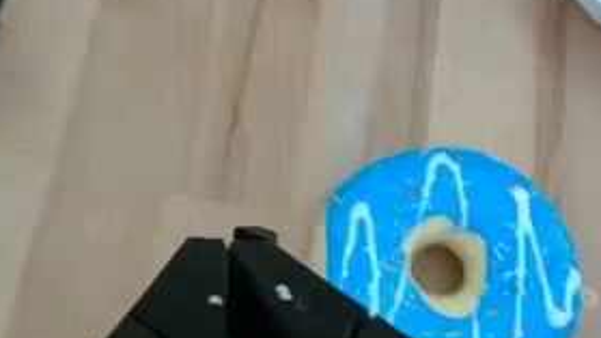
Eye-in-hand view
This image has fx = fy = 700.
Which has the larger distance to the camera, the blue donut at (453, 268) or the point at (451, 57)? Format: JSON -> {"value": "point at (451, 57)"}
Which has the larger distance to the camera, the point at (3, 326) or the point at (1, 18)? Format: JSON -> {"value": "point at (1, 18)"}
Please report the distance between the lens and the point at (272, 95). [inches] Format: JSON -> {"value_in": 11.0}
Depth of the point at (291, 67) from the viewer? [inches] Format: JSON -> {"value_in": 11.2}
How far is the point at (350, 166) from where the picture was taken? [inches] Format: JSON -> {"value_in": 10.7}
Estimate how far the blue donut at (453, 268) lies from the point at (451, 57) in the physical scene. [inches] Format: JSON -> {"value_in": 3.5}
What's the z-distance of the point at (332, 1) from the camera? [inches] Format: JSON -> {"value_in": 11.6}
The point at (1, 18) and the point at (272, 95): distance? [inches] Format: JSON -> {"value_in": 4.9}
